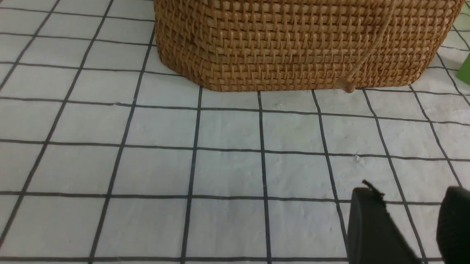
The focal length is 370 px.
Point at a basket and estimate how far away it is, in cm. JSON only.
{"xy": [296, 29], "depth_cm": 26.9}
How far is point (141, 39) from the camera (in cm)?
33.5
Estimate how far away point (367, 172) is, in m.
0.26
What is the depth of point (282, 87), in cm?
30.8
